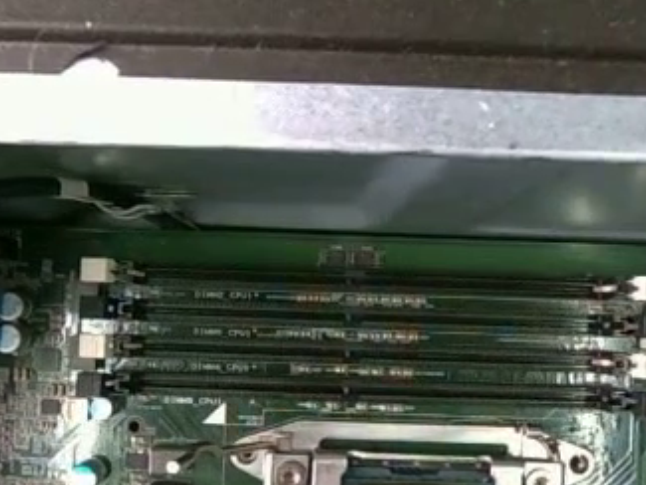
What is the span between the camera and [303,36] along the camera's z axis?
3.03 inches

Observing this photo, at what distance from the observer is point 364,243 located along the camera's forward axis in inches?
8.88

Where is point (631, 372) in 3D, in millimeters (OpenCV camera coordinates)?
(82, 35, 210)

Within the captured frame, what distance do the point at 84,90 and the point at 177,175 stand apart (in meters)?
0.10

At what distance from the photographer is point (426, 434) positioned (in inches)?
8.67

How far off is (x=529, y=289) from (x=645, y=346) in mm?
34

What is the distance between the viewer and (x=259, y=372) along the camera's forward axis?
221 millimetres

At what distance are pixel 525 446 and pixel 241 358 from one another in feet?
0.27

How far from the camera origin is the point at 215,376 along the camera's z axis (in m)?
0.22

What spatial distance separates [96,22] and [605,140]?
5.1 cm

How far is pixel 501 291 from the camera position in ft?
0.74

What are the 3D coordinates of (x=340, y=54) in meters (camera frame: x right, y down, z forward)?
(0.002, -0.018, 0.078)

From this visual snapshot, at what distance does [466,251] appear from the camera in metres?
0.23

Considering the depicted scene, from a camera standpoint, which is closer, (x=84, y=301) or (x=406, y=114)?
(x=406, y=114)

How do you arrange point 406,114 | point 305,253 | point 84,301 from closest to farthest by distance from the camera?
point 406,114
point 84,301
point 305,253

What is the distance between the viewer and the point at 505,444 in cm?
22.0

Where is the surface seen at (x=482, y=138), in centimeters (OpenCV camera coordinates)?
(1.5, -1.0, 7.8)

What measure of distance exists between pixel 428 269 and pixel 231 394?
0.217 ft

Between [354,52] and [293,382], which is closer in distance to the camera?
[354,52]

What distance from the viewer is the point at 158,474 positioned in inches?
8.50

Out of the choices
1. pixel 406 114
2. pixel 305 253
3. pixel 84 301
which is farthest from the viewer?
pixel 305 253

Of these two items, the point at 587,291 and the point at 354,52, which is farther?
the point at 587,291

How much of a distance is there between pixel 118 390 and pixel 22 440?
3.7 centimetres
